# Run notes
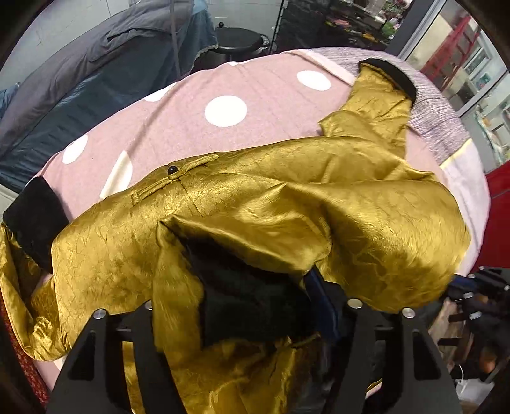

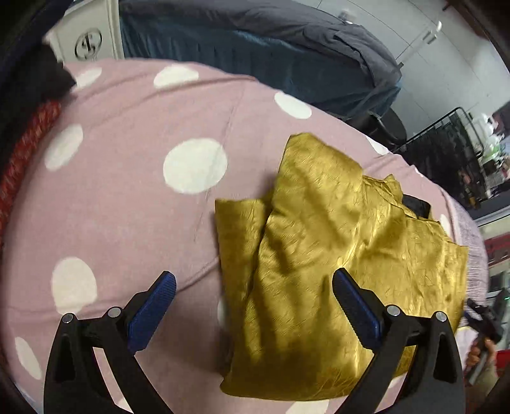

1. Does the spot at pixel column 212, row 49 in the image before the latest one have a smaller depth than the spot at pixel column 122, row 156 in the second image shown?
No.
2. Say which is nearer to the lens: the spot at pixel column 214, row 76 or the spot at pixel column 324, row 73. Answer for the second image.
spot at pixel column 214, row 76
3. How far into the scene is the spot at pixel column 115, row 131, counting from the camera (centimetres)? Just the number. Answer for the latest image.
20.6
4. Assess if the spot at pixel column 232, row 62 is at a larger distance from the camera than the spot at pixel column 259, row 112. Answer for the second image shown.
Yes.
